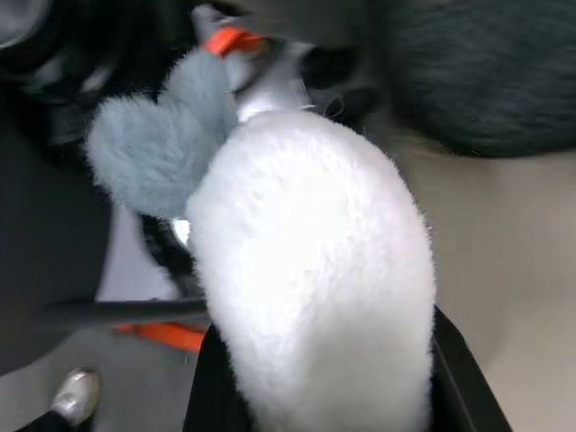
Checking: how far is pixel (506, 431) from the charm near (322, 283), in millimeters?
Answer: around 37 mm
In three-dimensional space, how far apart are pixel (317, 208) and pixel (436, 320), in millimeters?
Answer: around 38 mm
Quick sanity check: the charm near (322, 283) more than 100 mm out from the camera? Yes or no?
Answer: no
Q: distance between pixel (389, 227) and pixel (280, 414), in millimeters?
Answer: around 34 mm
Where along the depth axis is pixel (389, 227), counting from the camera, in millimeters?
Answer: around 61 mm
